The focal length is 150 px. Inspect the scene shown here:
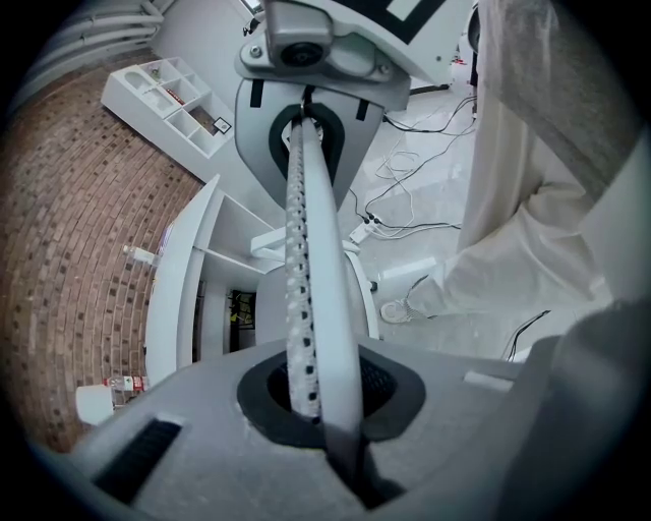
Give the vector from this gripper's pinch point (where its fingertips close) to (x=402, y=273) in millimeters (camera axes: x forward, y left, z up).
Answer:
(700, -419, -38)

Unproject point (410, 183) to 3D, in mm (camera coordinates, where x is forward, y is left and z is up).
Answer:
(966, -605, 528)

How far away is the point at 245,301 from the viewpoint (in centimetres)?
116.8

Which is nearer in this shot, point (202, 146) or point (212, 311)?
point (212, 311)

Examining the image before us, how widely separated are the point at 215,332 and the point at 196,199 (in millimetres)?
790

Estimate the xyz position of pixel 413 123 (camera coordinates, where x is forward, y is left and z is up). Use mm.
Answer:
(1158, -898, 1376)

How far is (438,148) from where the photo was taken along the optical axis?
3.132 ft

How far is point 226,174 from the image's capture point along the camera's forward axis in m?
1.148

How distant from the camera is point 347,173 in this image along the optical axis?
106mm

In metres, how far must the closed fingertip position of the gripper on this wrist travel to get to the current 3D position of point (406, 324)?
0.785

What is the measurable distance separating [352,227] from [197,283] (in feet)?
3.047

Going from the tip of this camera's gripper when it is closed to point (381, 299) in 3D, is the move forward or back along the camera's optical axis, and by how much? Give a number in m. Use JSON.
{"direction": "forward", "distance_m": 0.701}

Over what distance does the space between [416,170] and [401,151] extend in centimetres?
28.7

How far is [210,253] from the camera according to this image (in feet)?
1.786

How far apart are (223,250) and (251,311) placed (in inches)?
20.58

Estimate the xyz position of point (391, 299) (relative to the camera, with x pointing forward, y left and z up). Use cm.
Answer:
(79.1, -35.6, -23.5)

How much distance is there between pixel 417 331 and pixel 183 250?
3.627ft

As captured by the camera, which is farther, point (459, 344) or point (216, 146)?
point (216, 146)

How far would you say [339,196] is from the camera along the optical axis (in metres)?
0.120

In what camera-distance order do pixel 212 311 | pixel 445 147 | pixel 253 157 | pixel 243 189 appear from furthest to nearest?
pixel 243 189, pixel 445 147, pixel 212 311, pixel 253 157

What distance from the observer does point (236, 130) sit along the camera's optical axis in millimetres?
69

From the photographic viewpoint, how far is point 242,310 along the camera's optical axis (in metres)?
1.160

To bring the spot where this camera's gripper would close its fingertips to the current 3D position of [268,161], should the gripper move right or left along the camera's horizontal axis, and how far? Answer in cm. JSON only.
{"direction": "left", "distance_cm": 4.6}

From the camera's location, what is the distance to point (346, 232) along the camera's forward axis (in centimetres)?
105.3

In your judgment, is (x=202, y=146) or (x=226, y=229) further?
(x=202, y=146)

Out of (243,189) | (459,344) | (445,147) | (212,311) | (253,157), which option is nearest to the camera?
(253,157)

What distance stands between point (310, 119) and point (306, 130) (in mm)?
12
